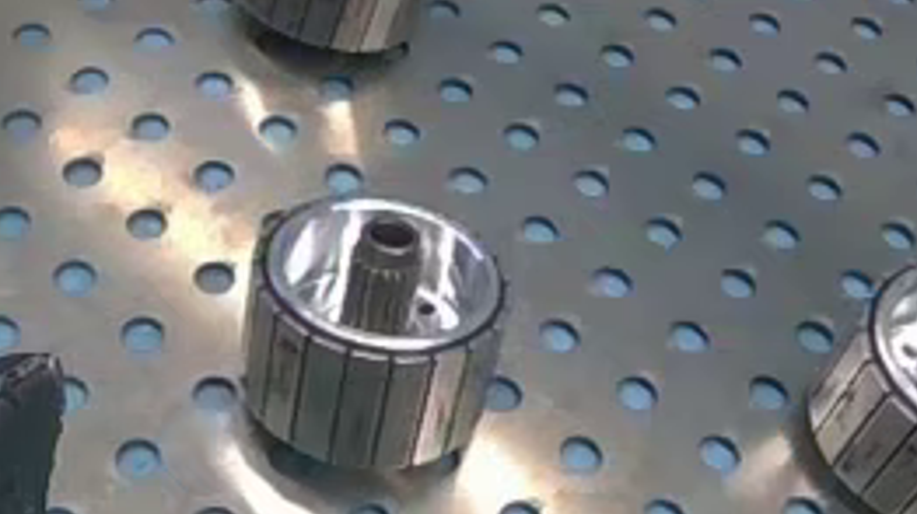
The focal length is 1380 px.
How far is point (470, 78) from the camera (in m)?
0.266
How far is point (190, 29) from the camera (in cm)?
26.4
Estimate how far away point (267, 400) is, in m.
0.202
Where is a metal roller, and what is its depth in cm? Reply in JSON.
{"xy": [372, 312], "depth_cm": 19.7}
